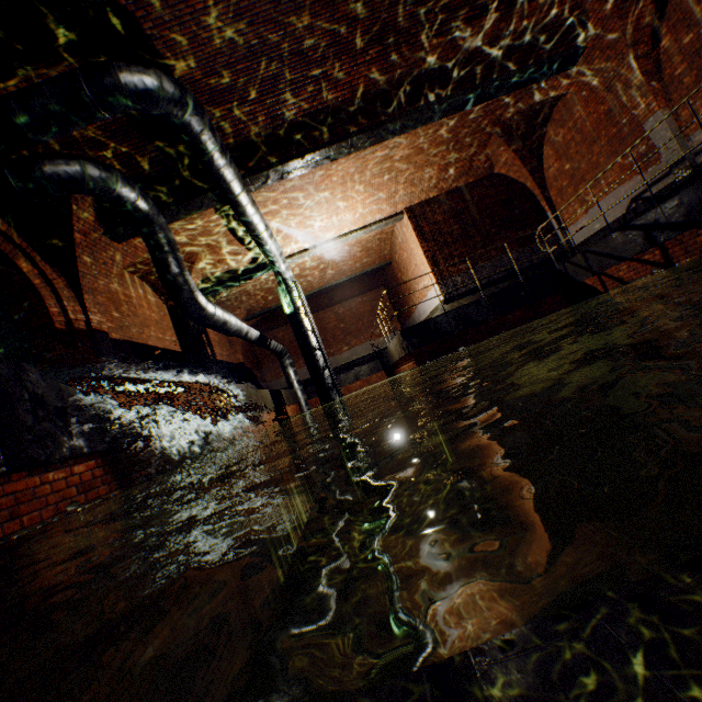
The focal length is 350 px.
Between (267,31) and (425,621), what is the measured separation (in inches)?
398

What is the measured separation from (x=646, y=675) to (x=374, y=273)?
18669 millimetres

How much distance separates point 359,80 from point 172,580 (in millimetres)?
9214

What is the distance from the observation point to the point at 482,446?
994 centimetres

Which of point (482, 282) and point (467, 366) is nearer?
point (467, 366)

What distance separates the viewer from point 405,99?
7918mm

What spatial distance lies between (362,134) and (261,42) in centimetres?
293

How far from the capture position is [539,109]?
35.6 feet

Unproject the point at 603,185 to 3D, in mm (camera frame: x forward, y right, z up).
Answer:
(10500, 7563, 4938)

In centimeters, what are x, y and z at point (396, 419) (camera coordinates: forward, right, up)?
(1989, 258, -388)

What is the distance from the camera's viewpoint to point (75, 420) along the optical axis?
3633 mm

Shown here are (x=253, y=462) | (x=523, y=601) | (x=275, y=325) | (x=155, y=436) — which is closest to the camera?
(x=155, y=436)

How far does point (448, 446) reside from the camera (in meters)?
10.3

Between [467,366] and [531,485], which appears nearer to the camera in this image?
[531,485]

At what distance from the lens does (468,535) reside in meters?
7.82

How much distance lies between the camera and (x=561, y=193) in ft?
40.1

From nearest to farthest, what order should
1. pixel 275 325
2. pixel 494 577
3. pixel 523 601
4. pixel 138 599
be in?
pixel 138 599 < pixel 523 601 < pixel 494 577 < pixel 275 325

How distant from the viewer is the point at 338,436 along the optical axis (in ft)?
39.5

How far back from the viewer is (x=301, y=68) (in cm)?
652

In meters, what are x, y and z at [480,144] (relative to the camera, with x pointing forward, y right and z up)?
(11.48, 4.25, 6.77)

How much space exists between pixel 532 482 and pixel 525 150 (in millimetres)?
10816

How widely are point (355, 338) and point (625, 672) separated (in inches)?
762
